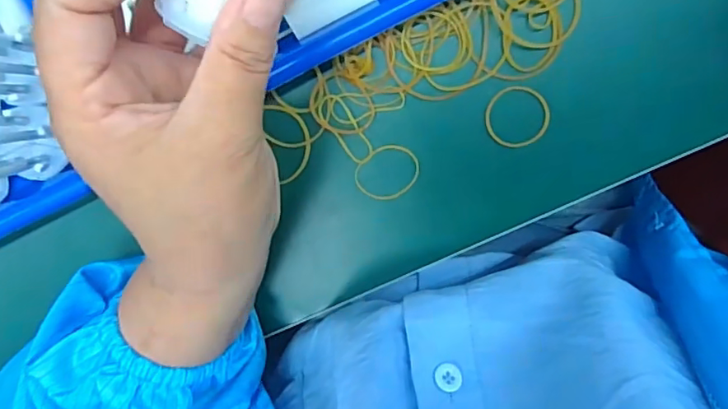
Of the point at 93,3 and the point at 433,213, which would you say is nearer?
the point at 93,3

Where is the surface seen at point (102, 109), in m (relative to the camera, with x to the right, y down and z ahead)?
(-0.083, -0.031, 0.177)

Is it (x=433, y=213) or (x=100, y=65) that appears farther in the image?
(x=433, y=213)

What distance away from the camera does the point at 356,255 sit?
0.333 meters

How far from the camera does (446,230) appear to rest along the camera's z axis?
33.4 centimetres

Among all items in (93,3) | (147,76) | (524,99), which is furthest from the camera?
(524,99)

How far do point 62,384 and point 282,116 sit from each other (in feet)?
0.515

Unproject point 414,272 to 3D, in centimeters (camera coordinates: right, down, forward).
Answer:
(3.1, 4.1, 33.4)

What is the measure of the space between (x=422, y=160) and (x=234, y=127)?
0.169 metres

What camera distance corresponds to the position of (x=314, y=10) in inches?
10.67

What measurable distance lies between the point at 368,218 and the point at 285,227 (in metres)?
0.051

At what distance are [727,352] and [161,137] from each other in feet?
0.751

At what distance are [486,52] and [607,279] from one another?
12.9 centimetres

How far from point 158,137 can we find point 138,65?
4.0 centimetres

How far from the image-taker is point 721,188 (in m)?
0.600

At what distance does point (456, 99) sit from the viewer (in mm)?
320

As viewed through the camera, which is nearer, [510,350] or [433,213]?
[510,350]

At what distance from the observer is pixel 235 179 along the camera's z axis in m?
0.189

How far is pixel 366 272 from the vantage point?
33.3 cm

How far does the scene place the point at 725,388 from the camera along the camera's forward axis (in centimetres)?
20.7

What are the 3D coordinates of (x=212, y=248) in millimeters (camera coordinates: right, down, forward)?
(-55, 16, 202)

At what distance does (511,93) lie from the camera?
284mm

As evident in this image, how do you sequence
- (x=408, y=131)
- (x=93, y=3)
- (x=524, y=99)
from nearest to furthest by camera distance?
(x=93, y=3)
(x=524, y=99)
(x=408, y=131)
